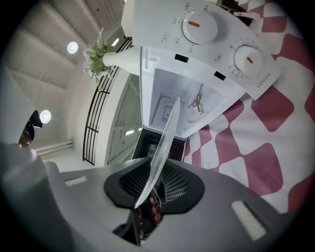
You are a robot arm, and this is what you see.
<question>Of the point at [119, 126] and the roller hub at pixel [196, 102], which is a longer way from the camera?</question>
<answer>point at [119, 126]</answer>
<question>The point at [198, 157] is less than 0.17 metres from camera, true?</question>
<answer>no</answer>
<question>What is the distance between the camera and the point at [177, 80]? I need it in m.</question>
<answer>0.386</answer>
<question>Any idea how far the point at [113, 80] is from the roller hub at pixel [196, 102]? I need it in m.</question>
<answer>3.260</answer>
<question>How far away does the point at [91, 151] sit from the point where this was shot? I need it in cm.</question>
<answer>247.4</answer>
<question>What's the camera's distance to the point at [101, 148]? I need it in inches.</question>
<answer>92.5</answer>
